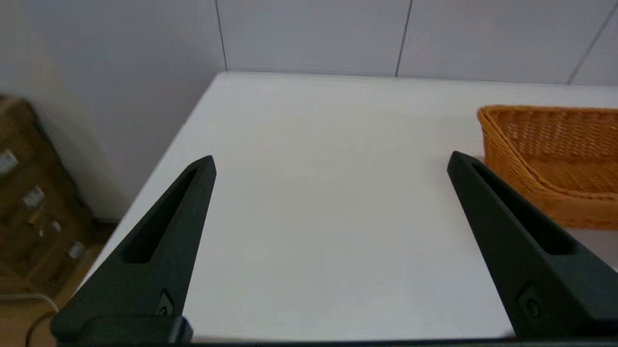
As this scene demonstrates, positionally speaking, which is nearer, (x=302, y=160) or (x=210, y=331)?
(x=210, y=331)

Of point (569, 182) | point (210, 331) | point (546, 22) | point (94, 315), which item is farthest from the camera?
point (546, 22)

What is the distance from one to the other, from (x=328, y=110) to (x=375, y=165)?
175 mm

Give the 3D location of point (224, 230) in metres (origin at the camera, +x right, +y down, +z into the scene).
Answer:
(-0.108, 0.063, 0.375)

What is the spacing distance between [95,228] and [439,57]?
1283mm

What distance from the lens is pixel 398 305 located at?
31.5 centimetres

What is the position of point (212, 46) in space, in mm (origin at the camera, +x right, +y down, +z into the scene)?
(-214, -279, 656)

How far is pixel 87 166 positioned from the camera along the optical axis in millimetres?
913

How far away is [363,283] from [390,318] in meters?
0.043

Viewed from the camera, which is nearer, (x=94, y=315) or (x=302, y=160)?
(x=94, y=315)

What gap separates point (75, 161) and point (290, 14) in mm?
765

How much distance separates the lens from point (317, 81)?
2.293 feet

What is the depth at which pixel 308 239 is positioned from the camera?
1.215 ft

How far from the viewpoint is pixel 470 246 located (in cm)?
37.5

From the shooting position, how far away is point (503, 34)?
2.085 ft

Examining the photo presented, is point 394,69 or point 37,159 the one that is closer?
point 394,69

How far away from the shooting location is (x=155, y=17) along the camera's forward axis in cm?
61.8

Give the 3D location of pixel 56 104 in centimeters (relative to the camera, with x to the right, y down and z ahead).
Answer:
(-64.4, -18.3, 77.1)

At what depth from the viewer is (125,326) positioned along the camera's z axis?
0.057 m

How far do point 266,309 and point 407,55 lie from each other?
1.934 feet

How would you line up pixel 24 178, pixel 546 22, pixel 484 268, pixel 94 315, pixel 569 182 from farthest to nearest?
pixel 24 178 → pixel 546 22 → pixel 569 182 → pixel 484 268 → pixel 94 315

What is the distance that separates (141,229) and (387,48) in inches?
26.46

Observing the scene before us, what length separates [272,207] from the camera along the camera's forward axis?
40.6 cm
